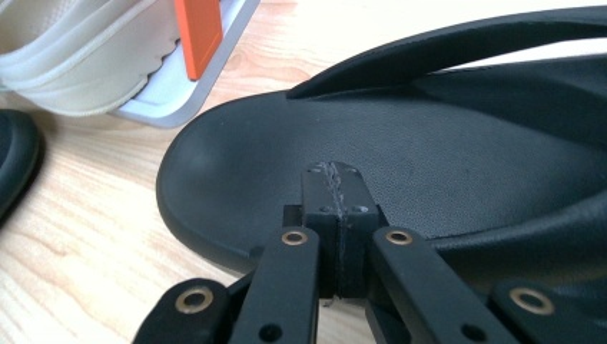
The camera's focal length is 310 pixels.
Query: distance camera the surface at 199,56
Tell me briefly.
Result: About 18.9cm.
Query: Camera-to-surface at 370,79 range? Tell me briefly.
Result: Around 16.3cm.
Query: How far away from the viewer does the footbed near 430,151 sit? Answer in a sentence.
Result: It's roughly 13.7cm from the lens.
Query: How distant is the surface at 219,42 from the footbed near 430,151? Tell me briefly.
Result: Approximately 14.9cm.
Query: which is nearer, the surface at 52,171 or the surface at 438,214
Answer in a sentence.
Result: The surface at 438,214 is nearer the lens.
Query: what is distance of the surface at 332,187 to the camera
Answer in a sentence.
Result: The surface at 332,187 sits about 9.4cm away.
